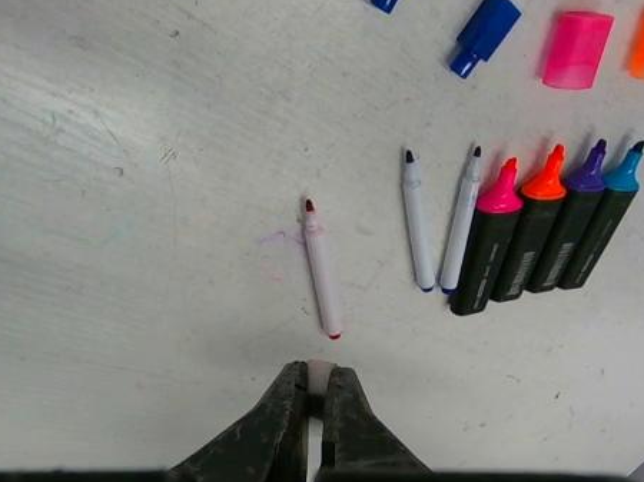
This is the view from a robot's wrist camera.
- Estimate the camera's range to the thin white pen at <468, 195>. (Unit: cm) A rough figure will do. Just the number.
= 29
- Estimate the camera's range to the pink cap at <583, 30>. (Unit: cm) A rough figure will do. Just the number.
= 25
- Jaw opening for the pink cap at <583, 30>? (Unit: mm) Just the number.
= 24
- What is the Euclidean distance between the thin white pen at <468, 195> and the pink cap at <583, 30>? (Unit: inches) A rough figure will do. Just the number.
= 3
